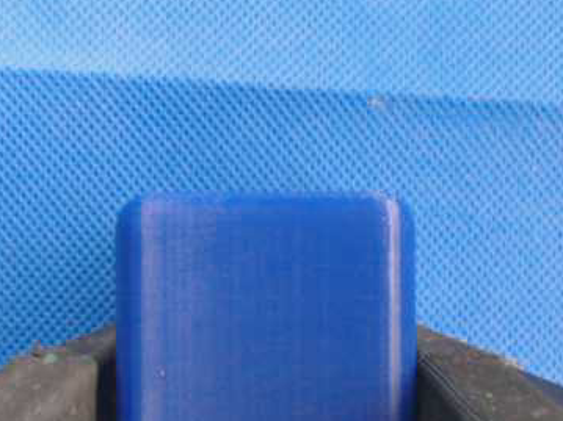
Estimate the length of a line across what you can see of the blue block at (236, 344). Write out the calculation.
True span ≈ 4.1 cm
Edge pixels: (118, 346), (414, 343)
Span in the image = √((414 − 118)² + (346 − 343)²) = 296 px
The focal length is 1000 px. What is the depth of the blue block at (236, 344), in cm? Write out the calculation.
Distance = focal length × true span ÷ span in the image = 1000 × 4.1 ÷ 296 = 13.9 cm
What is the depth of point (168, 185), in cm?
17.5
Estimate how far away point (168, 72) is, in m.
0.174
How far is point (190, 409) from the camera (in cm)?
13.5
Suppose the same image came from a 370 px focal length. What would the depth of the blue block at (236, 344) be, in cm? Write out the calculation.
Distance = focal length × true span ÷ span in the image = 370 × 4.1 ÷ 296 = 5.1 cm
